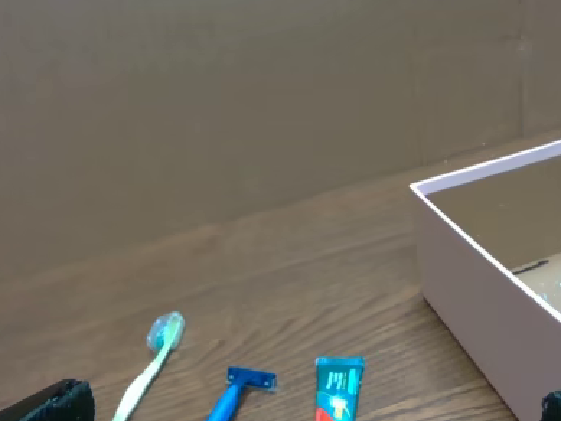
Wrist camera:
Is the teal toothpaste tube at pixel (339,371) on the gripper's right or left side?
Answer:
right
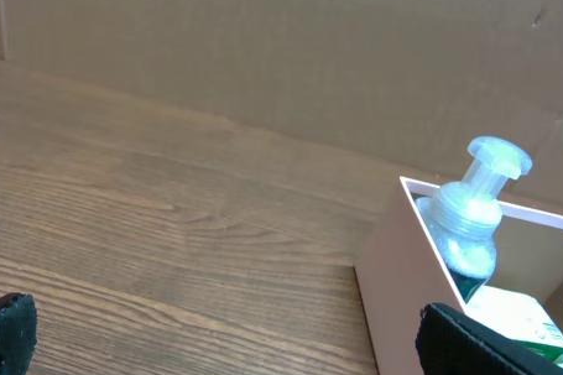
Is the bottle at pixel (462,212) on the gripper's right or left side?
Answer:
right
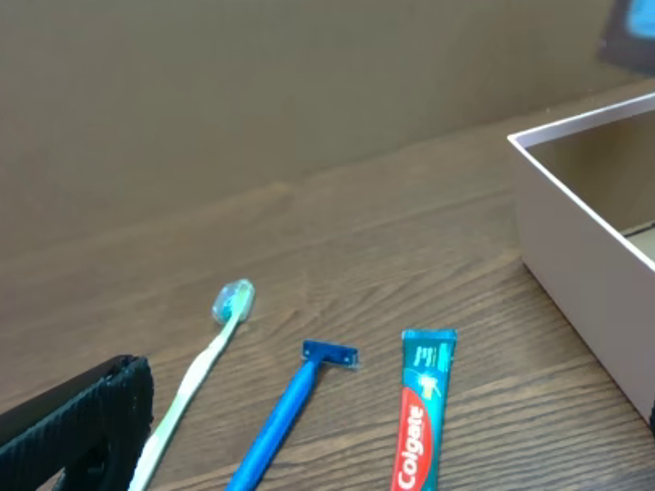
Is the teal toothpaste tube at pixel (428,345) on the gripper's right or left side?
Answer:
right
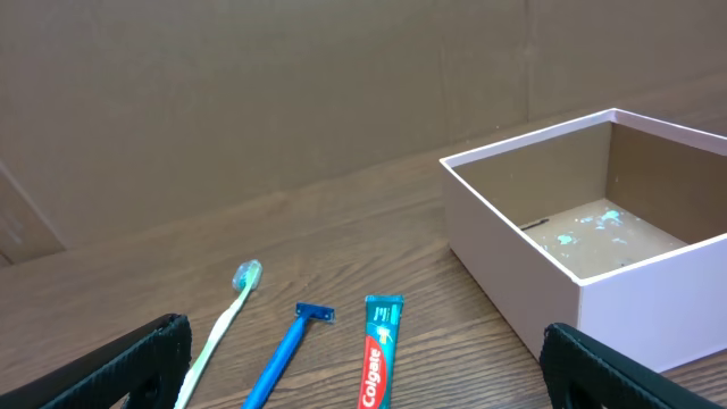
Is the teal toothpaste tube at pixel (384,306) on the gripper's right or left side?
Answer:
right
